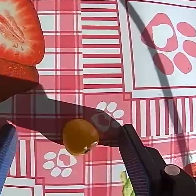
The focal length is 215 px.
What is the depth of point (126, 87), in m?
0.131
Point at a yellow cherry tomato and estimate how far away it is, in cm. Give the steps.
Location: (80, 136)
Endpoints: (67, 121), (89, 150)
Size in pixels = sqrt((89 - 67)^2 + (150 - 121)^2) = 36 px
Real size: about 2.0 cm
Depth = focal length * real size / size in pixels = 215 * 2.0 / 36 = 11.9 cm
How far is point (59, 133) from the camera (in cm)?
12.6
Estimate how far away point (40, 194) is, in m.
0.118
